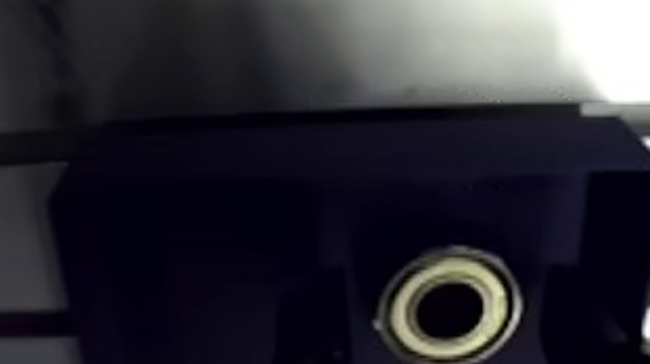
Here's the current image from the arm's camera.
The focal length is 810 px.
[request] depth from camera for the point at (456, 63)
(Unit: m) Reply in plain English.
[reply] About 0.173 m from the camera.
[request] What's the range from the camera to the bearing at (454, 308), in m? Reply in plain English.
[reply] Its depth is about 0.180 m.
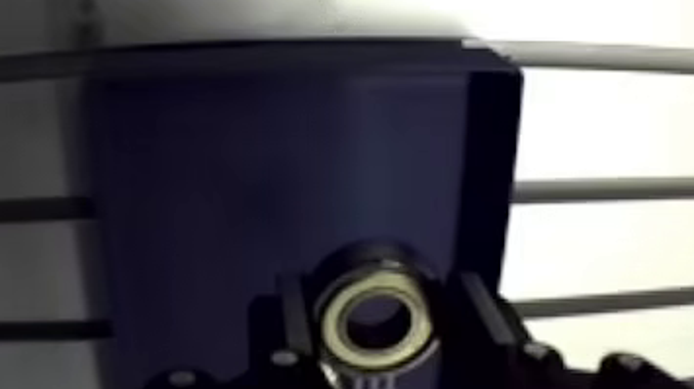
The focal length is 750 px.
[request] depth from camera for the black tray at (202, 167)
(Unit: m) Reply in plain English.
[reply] About 0.236 m from the camera.
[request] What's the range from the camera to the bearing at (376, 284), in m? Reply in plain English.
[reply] Its depth is about 0.174 m.
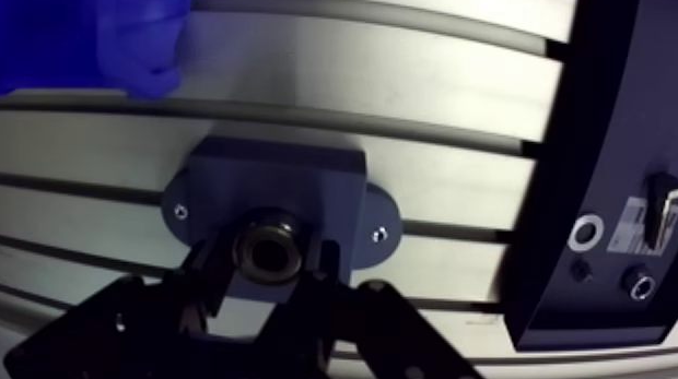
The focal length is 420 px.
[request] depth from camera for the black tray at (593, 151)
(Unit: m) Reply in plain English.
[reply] About 0.156 m from the camera.
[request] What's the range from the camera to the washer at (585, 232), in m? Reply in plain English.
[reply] Its depth is about 0.197 m.
